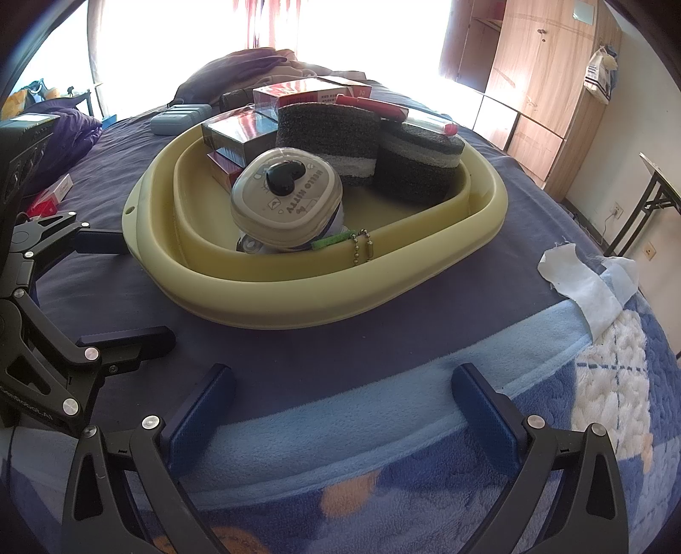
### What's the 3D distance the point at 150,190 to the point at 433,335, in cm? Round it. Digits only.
21

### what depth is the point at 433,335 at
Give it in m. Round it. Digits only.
0.16

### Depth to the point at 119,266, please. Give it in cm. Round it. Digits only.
16

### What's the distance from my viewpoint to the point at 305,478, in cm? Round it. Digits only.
10

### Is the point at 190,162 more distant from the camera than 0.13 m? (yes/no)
yes

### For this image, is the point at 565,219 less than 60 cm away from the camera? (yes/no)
yes

